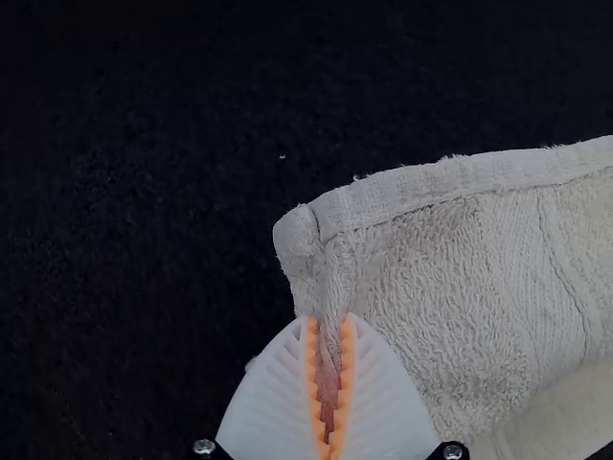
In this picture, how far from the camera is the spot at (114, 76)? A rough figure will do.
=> 22cm
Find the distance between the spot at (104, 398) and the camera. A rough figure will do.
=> 18cm
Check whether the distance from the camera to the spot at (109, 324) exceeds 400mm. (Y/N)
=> N
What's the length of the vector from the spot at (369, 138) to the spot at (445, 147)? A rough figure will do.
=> 4cm
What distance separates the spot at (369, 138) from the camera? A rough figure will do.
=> 23cm
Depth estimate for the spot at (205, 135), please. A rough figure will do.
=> 22cm
